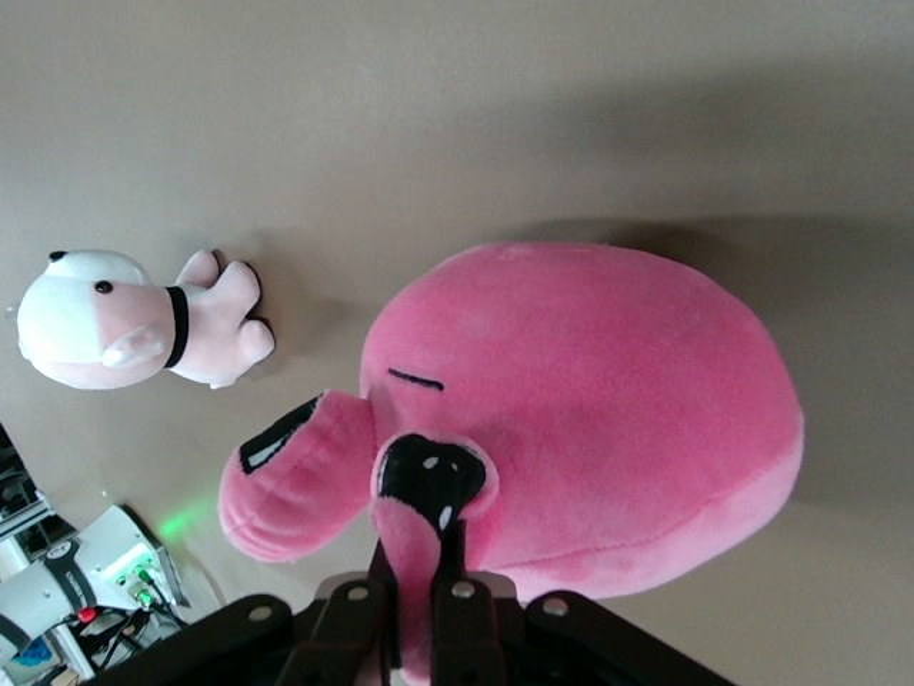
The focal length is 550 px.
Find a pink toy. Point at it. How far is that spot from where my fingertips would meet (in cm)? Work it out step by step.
Where the fingertips would meet: pixel (424, 546), depth ~ 16.4 cm
Pink toy: pixel (581, 400), depth ~ 18.4 cm
Forward = object depth - fingertip depth = 18.4 - 16.4 = 2.0 cm
Right of the fingertips ~ 5.1 cm
Down from the fingertips ~ -4.1 cm
Distance = sqrt(forward**2 + right**2 + down**2) = sqrt(2.0**2 + 5.1**2 + (-4.1)**2) = 6.8 cm
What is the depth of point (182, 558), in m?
1.004
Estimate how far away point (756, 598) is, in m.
0.344
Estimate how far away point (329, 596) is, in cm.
11.6
